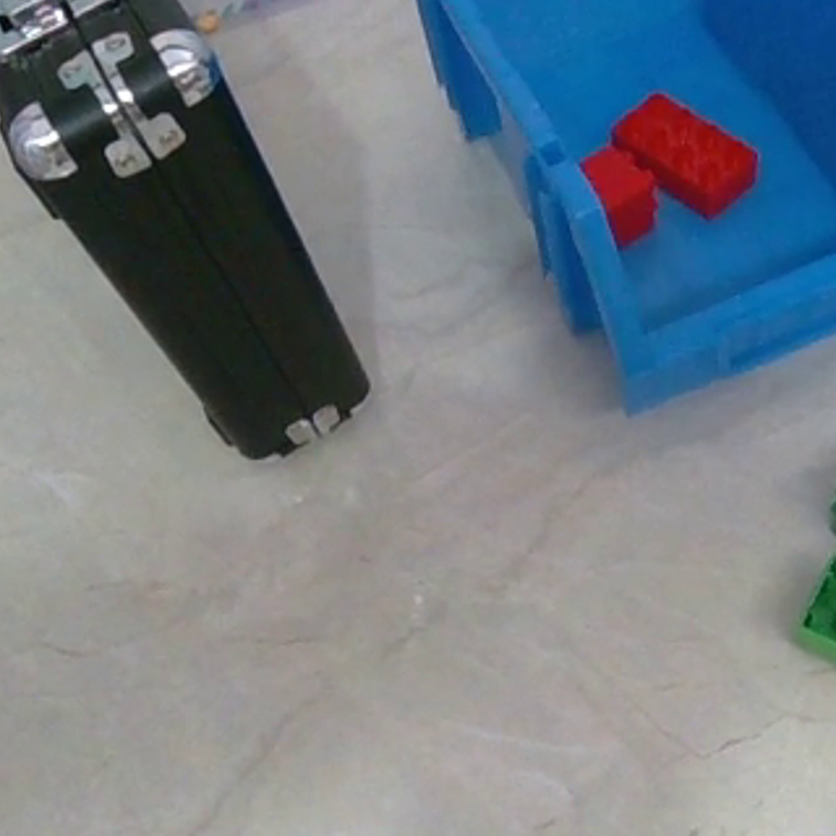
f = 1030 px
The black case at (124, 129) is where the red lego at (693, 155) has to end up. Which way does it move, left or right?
left
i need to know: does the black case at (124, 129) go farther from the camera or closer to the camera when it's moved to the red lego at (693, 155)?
farther
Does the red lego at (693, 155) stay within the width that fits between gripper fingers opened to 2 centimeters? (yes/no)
no
